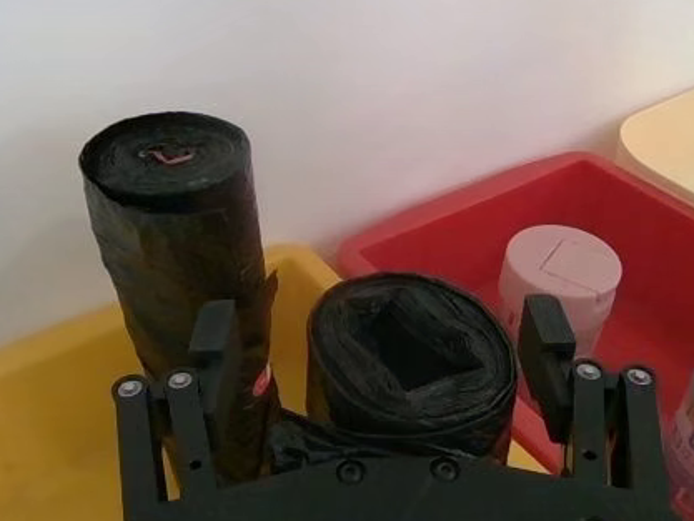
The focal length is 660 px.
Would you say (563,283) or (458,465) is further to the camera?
(563,283)

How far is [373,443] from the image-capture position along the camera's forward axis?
13.7 centimetres

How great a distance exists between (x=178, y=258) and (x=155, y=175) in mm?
24

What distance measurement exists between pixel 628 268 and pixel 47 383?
31.0 centimetres

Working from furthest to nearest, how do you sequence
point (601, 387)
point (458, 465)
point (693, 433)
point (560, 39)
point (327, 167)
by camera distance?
1. point (560, 39)
2. point (327, 167)
3. point (693, 433)
4. point (601, 387)
5. point (458, 465)

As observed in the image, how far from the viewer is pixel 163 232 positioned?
0.178 m

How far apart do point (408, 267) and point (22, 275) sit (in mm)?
178

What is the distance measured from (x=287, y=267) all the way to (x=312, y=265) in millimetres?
12

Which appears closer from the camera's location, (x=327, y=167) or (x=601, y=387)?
(x=601, y=387)

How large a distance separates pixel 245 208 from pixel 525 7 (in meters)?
0.213

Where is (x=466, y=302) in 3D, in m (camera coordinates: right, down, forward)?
(0.028, 0.010, 0.153)

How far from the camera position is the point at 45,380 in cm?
25.3

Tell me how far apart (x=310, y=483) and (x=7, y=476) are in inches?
7.91

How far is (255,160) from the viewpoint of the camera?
0.274 m

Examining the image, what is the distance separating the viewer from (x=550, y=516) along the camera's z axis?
110 mm

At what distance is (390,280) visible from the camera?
0.161 meters

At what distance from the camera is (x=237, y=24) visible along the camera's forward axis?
0.786 feet

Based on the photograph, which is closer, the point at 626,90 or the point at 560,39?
the point at 560,39

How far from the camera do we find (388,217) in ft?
1.113

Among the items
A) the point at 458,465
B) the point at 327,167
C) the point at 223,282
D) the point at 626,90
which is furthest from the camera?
the point at 626,90

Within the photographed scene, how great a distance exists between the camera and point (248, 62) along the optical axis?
0.250 metres

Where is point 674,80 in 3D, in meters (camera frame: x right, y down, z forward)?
(0.224, -0.123, 0.441)

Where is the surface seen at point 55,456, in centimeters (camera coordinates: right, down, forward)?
(-12.2, 8.2, 27.4)
